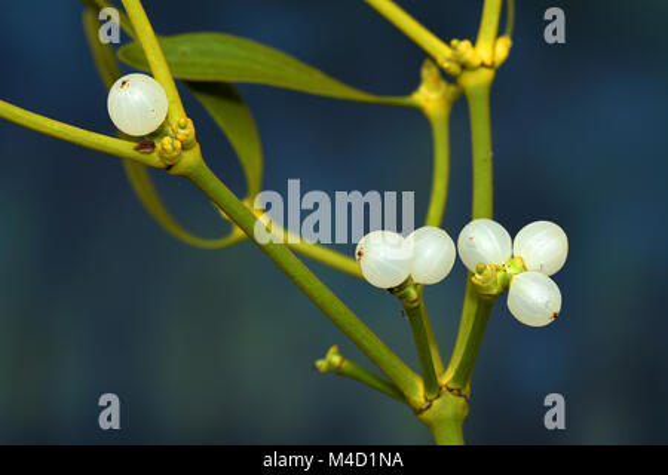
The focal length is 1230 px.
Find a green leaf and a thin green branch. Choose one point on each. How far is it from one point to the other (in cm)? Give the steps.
Green leaf: pixel (247, 66), depth ≈ 20.4 cm
Thin green branch: pixel (303, 279), depth ≈ 15.8 cm
Gap in the image plane ≈ 3.5 cm
Depth gap = 20.4 − 15.8 = 4.6 cm
Straight-line distance = √(gap in the image plane² + depth gap²) = √(3.5² + 4.6²) = 5.8 cm
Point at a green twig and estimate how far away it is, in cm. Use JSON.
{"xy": [420, 334], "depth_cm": 15.9}
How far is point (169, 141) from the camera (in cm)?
15.6
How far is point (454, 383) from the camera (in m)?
0.169
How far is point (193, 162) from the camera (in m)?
0.157
